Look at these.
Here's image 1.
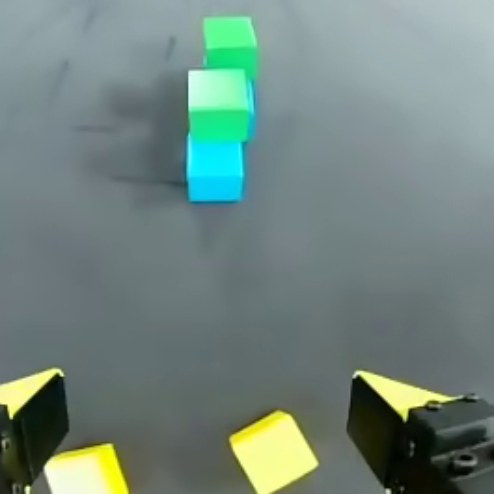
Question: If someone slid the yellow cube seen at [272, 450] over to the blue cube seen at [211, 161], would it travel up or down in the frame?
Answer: Up

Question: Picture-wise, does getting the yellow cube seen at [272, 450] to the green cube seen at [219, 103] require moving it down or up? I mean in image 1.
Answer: Up

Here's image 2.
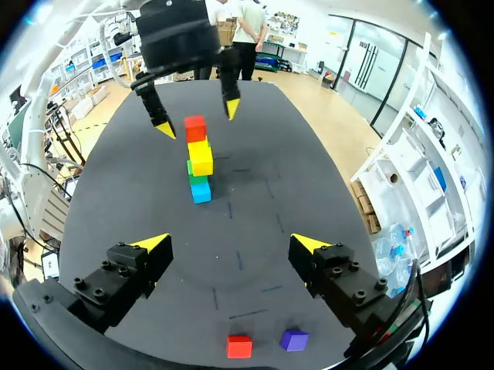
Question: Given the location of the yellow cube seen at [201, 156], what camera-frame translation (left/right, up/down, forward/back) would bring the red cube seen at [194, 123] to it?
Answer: 0.012 metres to the right; 0.050 metres down; 0.001 metres forward

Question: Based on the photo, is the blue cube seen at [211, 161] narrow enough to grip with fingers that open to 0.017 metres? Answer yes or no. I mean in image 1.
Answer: No

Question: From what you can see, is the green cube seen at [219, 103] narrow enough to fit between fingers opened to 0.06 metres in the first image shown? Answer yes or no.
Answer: Yes

